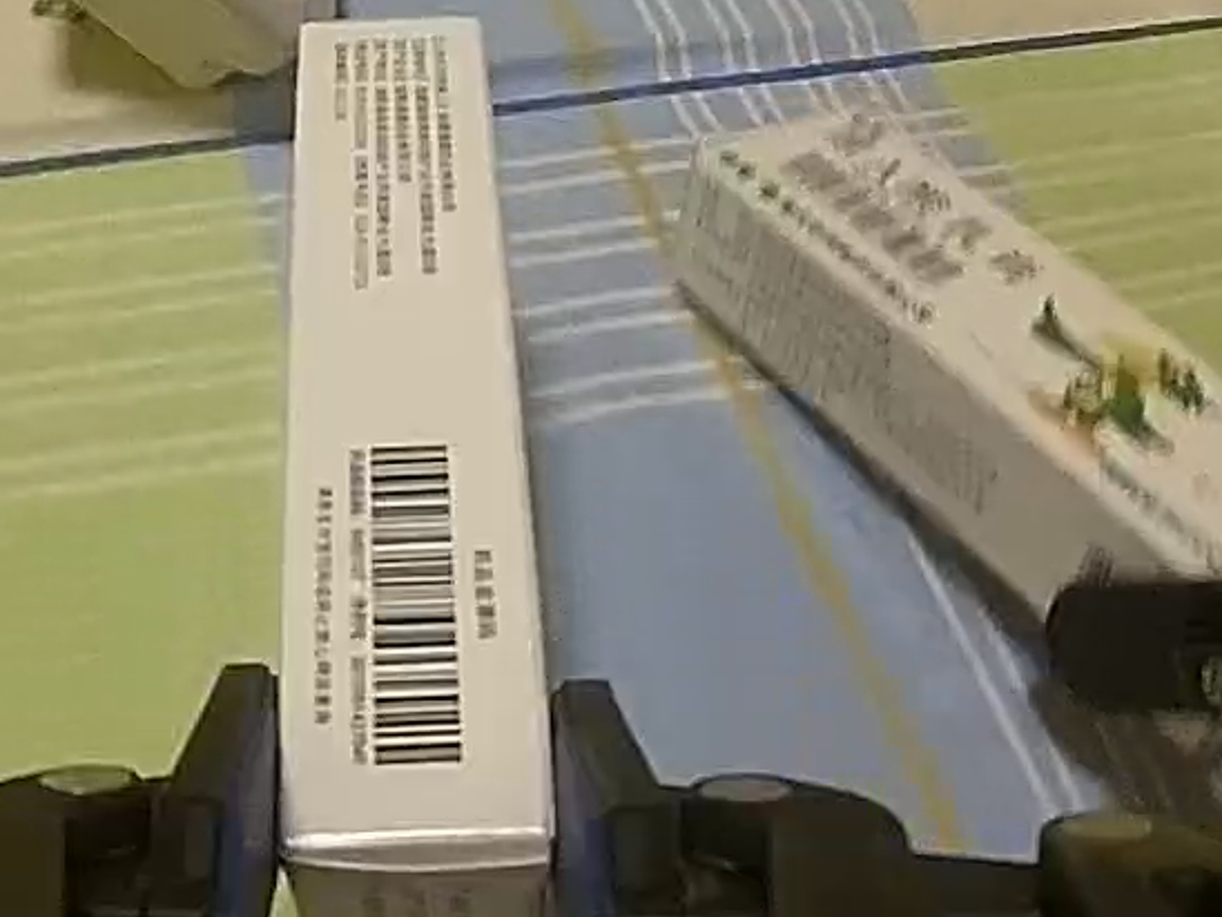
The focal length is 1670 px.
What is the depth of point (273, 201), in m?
0.29
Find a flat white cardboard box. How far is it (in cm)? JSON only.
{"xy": [409, 498], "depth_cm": 16.1}
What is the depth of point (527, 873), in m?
0.14
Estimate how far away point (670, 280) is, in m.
0.29
